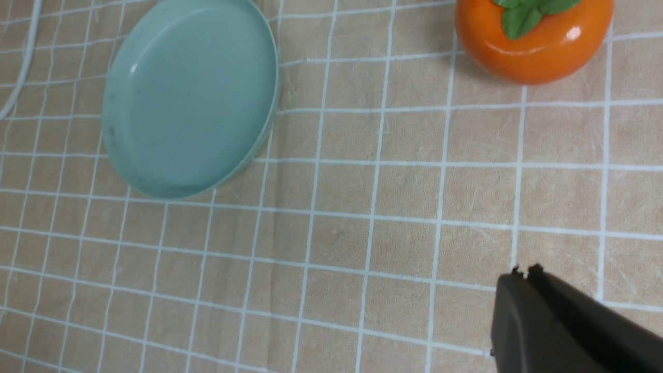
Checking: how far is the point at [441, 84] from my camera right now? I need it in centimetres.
Around 33.3 centimetres
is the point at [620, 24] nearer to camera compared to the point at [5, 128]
Yep
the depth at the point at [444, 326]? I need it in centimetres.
Around 30.6 centimetres
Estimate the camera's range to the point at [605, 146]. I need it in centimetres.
Around 28.5 centimetres
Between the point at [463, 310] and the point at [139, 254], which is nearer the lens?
The point at [463, 310]
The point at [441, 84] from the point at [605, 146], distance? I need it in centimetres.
Around 11.2 centimetres
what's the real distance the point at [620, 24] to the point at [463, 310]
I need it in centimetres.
Around 20.3 centimetres
